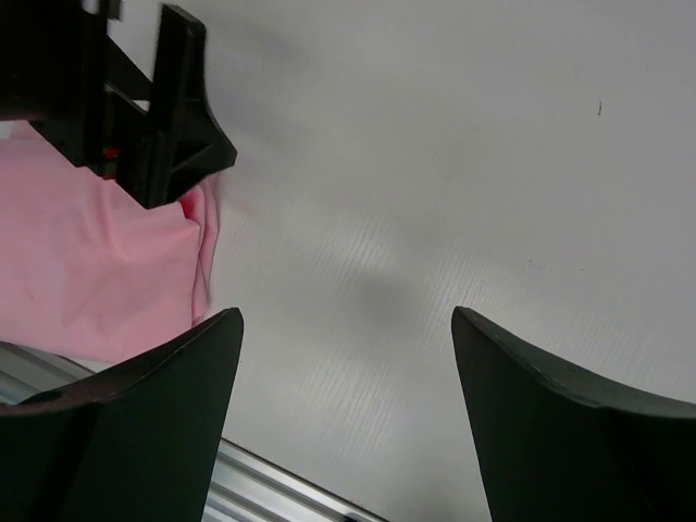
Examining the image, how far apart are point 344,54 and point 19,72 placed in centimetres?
27.7

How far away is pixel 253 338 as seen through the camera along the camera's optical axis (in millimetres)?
401

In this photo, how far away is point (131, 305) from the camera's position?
16.09 inches

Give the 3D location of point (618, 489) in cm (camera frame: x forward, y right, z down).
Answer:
(6.1, 3.9, 3.2)

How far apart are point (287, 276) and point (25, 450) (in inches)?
13.62

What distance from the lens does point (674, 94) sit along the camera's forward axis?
0.362m

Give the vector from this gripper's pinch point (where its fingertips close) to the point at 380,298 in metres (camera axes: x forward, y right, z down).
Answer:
(0.239, 0.029, 0.011)

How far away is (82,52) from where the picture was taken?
192 mm

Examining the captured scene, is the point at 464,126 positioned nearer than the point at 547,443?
No

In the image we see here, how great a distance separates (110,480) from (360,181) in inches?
13.54

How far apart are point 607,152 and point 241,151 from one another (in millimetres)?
330

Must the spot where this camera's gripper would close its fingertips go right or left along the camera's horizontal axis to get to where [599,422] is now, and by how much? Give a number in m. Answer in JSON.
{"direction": "right", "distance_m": 0.038}

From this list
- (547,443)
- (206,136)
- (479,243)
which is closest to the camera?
(547,443)

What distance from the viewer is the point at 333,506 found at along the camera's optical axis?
394mm

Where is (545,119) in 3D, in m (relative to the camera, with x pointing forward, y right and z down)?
(0.373, 0.174, -0.131)

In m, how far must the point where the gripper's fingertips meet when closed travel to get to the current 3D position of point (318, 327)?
0.249

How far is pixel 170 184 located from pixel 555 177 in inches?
12.36

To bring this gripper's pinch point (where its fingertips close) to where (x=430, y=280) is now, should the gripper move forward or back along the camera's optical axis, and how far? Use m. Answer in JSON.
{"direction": "forward", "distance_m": 0.234}

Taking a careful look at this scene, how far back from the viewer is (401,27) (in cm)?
38.7

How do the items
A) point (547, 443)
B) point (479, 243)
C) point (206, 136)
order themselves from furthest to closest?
point (479, 243) > point (206, 136) > point (547, 443)

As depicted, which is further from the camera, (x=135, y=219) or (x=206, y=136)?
(x=135, y=219)

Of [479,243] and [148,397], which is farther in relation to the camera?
[479,243]

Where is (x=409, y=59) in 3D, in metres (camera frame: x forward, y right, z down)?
(0.386, 0.055, -0.190)

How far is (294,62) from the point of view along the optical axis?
397 mm

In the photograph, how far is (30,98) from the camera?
192mm

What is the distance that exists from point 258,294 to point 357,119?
0.614 ft

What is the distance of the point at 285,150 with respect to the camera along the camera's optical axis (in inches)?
15.65
